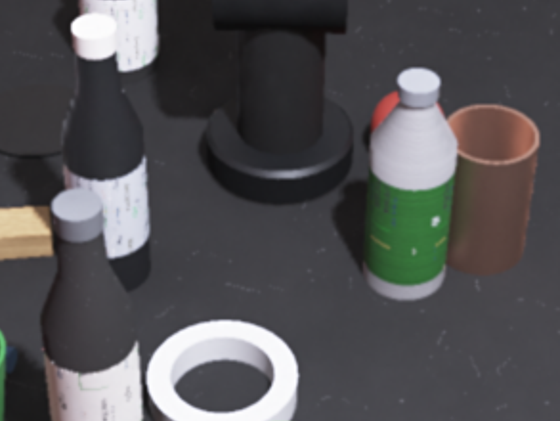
Q: The bottle located at 107,150 is how far from point 138,6?
A: 11.4 in
Q: What's the camera's distance to point 381,242?
A: 47.0 in
Q: distance from camera to point 176,318?
A: 47.5 in
Q: Under 20 in from the camera, the bottle located at 107,150?
A: No
Q: What's the range from the camera to point 415,192?
A: 45.3 in
